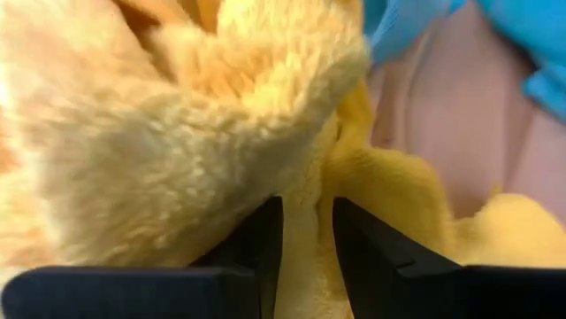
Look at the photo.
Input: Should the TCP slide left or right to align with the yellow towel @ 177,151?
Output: Left
